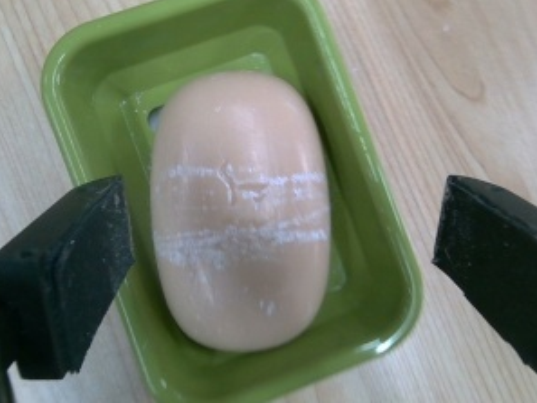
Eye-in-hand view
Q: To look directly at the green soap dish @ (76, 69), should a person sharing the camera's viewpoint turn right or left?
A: left
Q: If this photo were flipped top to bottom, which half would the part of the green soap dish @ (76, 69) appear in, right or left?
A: left
